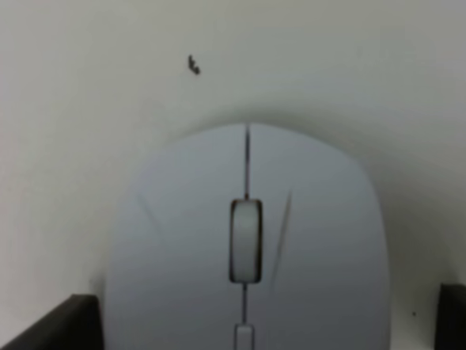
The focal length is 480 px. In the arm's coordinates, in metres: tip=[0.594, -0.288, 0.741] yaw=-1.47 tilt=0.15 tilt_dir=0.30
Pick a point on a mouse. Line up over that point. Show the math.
Mouse: at (247, 262)
Where the gripper would land: (264, 310)
Gap right in the picture ~ -0.005 m
Gap up in the picture ~ 0.020 m
Picture right, in the arm's axes = (cos(yaw), sin(yaw)) = (cos(-1.47), sin(-1.47)) = (0.101, -0.995)
Picture up, in the arm's axes = (-sin(yaw), cos(yaw)) = (0.995, 0.101)
Move = gap right * picture right + gap up * picture up = -0.005 * (0.101, -0.995) + 0.020 * (0.995, 0.101) = (0.019, 0.007) m
New position = tip + move = (0.594, -0.288) + (0.019, 0.007) = (0.613, -0.281) m
Length of the move = sqrt(0.019**2 + 0.007**2) = 0.02025 m
Lined up before the move (within 0.02 m)? 0.02025 >= 0.02, so no
